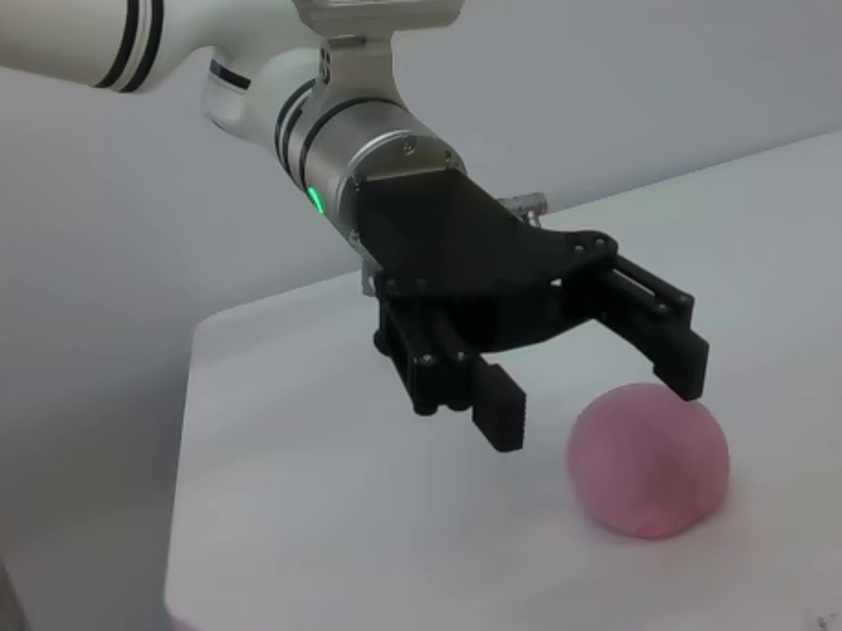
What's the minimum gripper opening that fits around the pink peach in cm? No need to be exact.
Approximately 7 cm.
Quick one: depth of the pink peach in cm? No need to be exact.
Its depth is about 45 cm.
